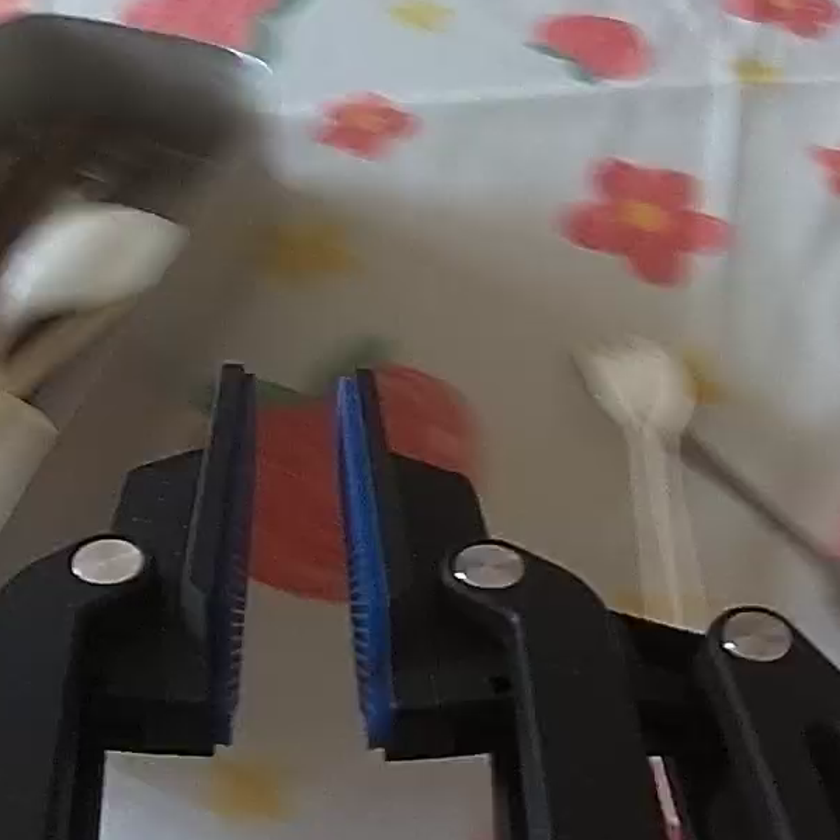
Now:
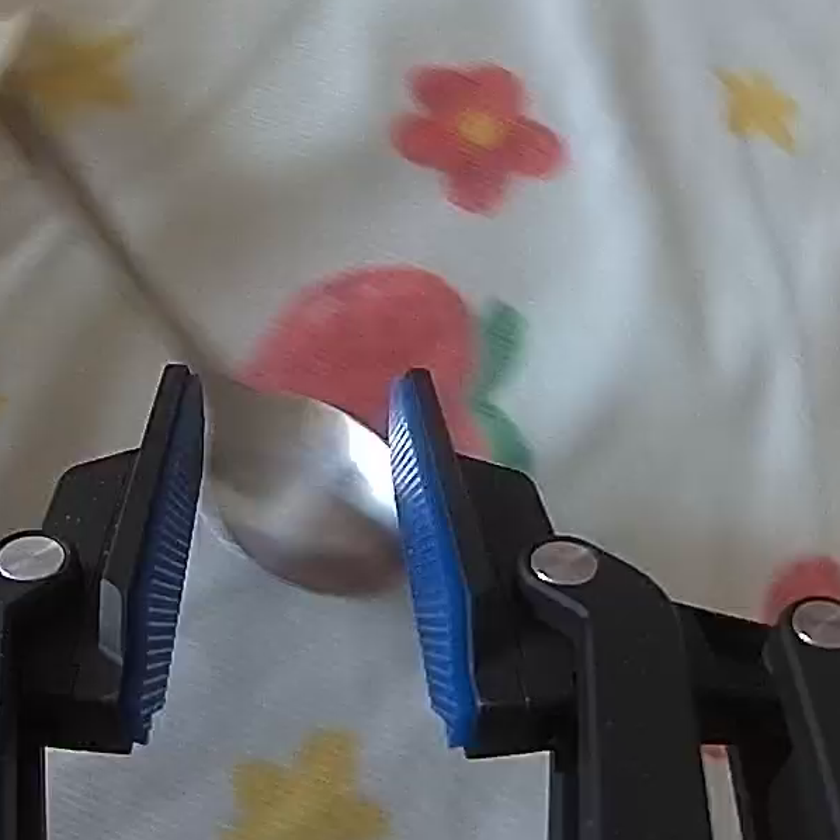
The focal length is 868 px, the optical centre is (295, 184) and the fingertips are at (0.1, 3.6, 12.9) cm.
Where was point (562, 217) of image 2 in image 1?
out of view
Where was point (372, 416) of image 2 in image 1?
out of view
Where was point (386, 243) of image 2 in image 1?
out of view
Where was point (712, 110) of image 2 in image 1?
out of view
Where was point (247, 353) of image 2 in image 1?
[833, 540]
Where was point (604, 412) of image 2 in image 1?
out of view
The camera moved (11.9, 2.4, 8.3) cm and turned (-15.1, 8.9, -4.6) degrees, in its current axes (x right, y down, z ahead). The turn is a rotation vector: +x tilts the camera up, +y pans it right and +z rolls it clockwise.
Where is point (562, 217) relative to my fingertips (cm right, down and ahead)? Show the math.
Match in image 1: out of view, so can't triangulate
Estimated depth: about 16.8 cm
Right of the camera = (x - centre x) * depth / focal length = (562 - 295) * 16.8 / 868 = 5.2 cm
Down from the camera = (y - centre y) * depth / focal length = (217 - 184) * 16.8 / 868 = 0.6 cm
Offset = (right, down, depth) - fingertips = (5.2, 0.6, 16.8) - (0.1, 3.6, 12.9) = (5.1, -3.0, 3.9) cm
Between the fingers? no
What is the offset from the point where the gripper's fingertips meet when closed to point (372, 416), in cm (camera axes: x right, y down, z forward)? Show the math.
Match in image 1: out of view, so can't triangulate
Estimated depth: about 14.4 cm
Right of the camera: about 1.3 cm
Down from the camera: about 4.0 cm
Offset = (right, down, depth) - fingertips = (1.3, 4.0, 14.4) - (0.1, 3.6, 12.9) = (1.2, 0.4, 1.5) cm
Between the fingers? maybe
